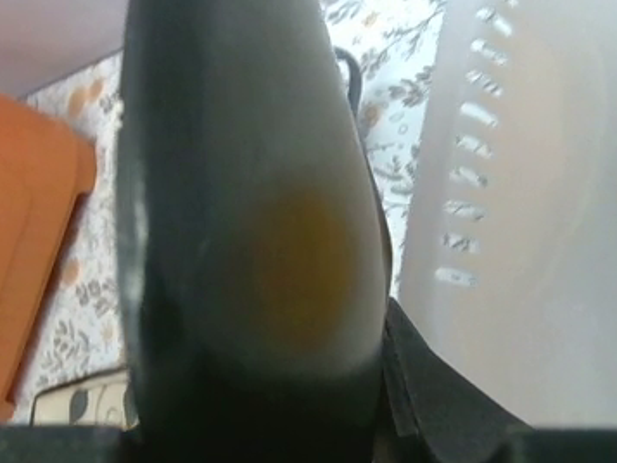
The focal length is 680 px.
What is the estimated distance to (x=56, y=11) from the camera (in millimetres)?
673

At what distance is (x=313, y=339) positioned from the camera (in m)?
0.07

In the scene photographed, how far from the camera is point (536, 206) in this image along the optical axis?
258 millimetres

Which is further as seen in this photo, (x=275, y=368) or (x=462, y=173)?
(x=462, y=173)

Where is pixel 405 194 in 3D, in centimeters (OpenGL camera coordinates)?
(6.2, 2.4, -43.1)

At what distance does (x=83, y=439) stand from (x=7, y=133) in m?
0.67

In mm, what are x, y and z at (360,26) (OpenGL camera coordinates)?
(38, 148, -489)

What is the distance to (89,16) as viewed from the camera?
2.216ft

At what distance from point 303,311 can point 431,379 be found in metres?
0.03

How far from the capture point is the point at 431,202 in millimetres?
234

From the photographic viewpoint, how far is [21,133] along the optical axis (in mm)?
651

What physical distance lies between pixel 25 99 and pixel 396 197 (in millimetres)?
623

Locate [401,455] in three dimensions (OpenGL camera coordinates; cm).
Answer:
(1.0, -2.3, -6.9)

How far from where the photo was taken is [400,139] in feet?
1.45

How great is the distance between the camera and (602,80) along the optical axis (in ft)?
0.93

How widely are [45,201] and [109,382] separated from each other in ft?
0.69

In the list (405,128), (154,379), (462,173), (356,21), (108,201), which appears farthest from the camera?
(108,201)

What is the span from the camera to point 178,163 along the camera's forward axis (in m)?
0.06

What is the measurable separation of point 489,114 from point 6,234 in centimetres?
53.9

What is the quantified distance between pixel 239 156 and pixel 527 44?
8.39 inches

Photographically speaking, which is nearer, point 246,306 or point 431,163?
point 246,306

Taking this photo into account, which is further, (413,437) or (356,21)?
(356,21)

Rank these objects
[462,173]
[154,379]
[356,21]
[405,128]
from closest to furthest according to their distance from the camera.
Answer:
[154,379] → [462,173] → [405,128] → [356,21]
